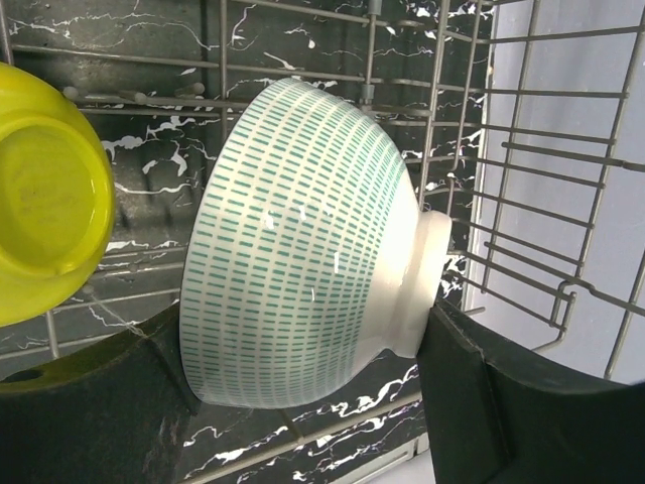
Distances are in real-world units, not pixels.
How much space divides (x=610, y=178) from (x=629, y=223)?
0.041m

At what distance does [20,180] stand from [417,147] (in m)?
0.332

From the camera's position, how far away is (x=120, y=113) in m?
0.284

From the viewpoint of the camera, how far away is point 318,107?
12.1 cm

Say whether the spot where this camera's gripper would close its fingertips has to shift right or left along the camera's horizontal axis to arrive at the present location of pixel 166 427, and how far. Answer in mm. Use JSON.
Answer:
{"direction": "left", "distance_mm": 33}

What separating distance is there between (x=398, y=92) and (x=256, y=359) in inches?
12.88

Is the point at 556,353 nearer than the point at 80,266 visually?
No

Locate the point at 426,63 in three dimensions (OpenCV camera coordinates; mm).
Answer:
(93, -160, 387)

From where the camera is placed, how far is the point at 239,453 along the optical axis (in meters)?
0.429

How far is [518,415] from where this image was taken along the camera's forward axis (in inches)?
2.49

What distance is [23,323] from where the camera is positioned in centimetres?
29.7

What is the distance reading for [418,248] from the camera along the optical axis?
0.125 meters

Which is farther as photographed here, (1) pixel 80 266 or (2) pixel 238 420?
(2) pixel 238 420

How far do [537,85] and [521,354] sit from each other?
398 millimetres

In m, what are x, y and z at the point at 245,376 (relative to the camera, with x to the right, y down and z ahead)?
(-0.020, 0.035, 0.113)

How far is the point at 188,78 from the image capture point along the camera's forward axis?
29.7cm

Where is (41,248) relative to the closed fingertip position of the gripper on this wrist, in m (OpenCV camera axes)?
(-0.100, -0.017, 0.013)

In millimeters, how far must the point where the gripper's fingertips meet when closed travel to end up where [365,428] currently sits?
420

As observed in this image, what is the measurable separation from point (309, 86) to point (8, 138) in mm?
103

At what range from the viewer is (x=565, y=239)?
0.415 meters

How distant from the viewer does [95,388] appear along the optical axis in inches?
2.83

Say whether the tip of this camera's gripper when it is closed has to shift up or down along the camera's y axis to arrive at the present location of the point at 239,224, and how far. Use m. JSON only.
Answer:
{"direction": "up", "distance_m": 0.023}

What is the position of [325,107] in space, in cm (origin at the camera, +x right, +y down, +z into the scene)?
(0.1, -3.8, 12.3)

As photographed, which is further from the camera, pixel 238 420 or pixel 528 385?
pixel 238 420

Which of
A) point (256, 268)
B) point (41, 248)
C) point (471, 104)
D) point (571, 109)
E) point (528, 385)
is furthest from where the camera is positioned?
point (471, 104)

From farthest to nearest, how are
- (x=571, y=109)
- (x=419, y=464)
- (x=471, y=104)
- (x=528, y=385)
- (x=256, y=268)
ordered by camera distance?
1. (x=419, y=464)
2. (x=471, y=104)
3. (x=571, y=109)
4. (x=256, y=268)
5. (x=528, y=385)

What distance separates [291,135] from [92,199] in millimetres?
112
